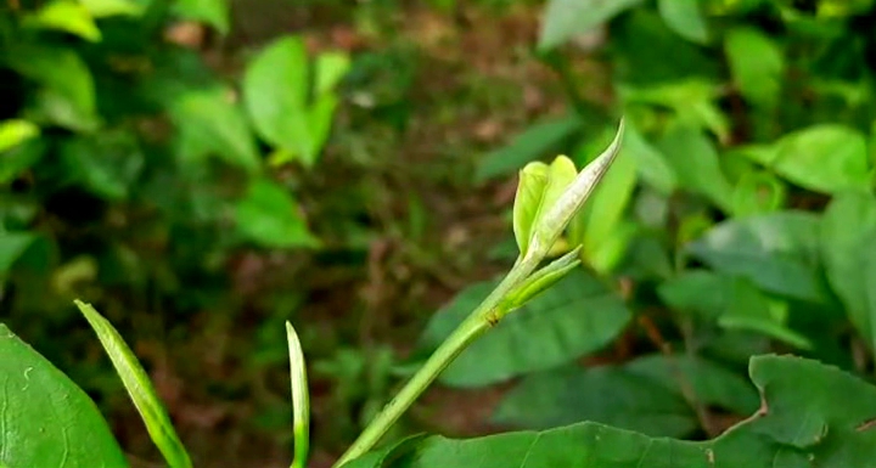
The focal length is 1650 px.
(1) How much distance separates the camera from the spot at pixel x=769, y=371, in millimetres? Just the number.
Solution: 304
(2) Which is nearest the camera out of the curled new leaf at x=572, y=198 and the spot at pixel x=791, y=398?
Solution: curled new leaf at x=572, y=198
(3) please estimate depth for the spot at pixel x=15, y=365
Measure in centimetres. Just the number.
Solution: 26.5
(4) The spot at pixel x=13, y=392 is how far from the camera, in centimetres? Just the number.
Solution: 26.4
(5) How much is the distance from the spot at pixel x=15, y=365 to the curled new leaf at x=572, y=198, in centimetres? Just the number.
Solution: 9.3
